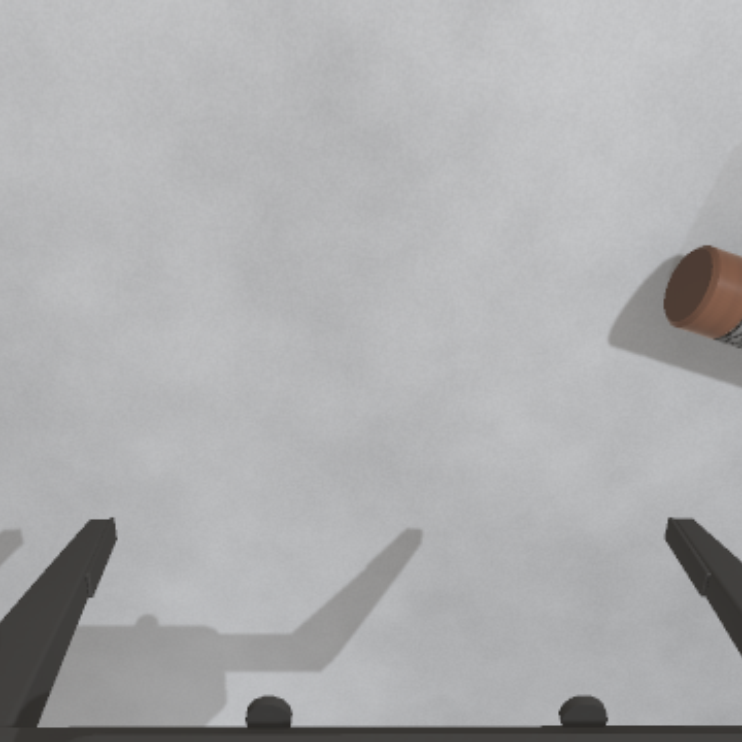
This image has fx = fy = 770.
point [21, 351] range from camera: 19 cm
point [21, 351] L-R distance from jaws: left 8 cm
